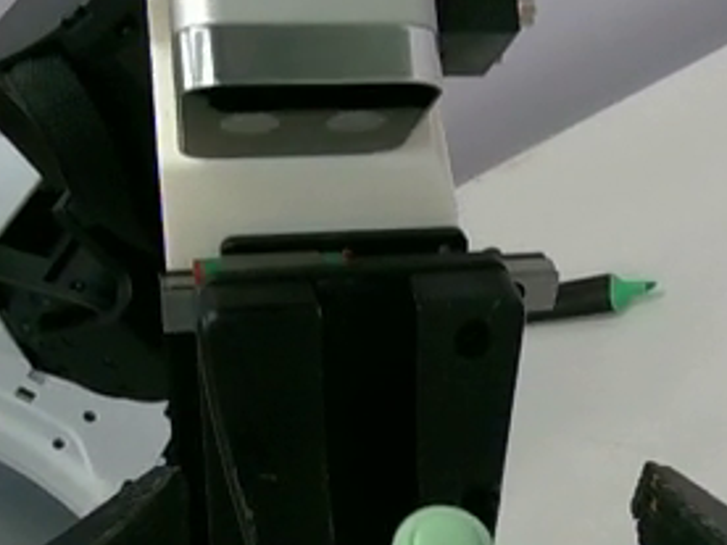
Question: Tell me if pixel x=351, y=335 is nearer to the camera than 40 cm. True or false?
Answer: true

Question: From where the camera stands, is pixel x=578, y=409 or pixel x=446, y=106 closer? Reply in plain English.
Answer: Of pixel x=578, y=409 and pixel x=446, y=106, the shallower in depth is pixel x=578, y=409.

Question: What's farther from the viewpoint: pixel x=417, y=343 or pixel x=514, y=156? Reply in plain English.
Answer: In this photo, of pixel x=417, y=343 and pixel x=514, y=156, the more distant one is pixel x=514, y=156.

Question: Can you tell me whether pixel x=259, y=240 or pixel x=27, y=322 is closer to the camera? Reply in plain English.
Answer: Between pixel x=259, y=240 and pixel x=27, y=322, the lens is nearest to pixel x=259, y=240.

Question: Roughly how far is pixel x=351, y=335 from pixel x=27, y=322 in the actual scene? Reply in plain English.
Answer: A straight line from pixel x=351, y=335 to pixel x=27, y=322 would be 17.5 cm long.

